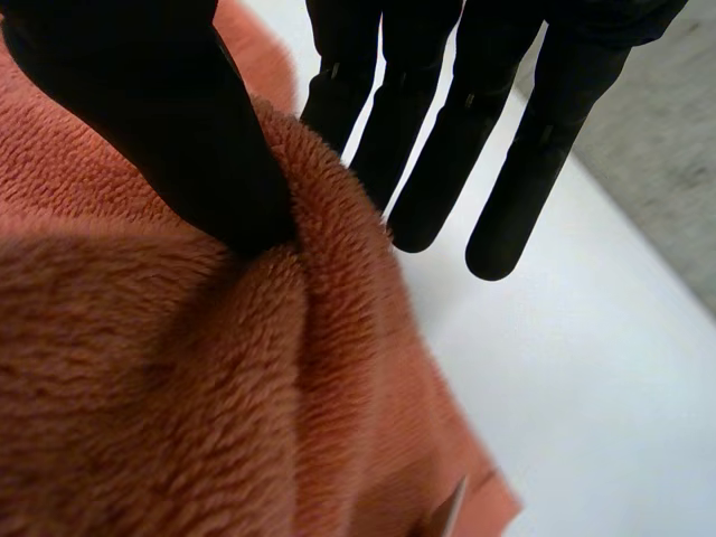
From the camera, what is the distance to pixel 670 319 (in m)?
0.37

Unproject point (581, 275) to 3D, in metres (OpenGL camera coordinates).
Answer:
(0.169, -0.008, -0.326)

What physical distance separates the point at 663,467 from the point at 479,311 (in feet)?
0.43

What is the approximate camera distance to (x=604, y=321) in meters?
0.30

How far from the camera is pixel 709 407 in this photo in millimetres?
313

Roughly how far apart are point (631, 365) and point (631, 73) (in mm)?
330

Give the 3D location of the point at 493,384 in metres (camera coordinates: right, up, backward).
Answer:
(0.067, -0.057, -0.211)

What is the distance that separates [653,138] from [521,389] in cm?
37.6

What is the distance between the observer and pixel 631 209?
47.5 centimetres

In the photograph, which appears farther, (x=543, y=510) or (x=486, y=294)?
(x=486, y=294)

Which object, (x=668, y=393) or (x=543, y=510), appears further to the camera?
(x=668, y=393)

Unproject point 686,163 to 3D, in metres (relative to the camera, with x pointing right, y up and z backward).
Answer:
(0.331, 0.100, -0.434)

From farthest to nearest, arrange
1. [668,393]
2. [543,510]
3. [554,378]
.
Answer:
[668,393], [554,378], [543,510]

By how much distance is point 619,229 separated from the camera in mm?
439

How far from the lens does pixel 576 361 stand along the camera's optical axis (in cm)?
25.4

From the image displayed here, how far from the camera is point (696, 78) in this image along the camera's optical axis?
41.7 centimetres

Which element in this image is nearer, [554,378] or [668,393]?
[554,378]

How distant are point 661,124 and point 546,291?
293 mm

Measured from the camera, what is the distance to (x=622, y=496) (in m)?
0.21

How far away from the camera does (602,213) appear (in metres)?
0.44

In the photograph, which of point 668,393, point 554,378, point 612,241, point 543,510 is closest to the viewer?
point 543,510

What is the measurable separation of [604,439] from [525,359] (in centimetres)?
5.6

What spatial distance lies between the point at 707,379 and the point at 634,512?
0.653 ft
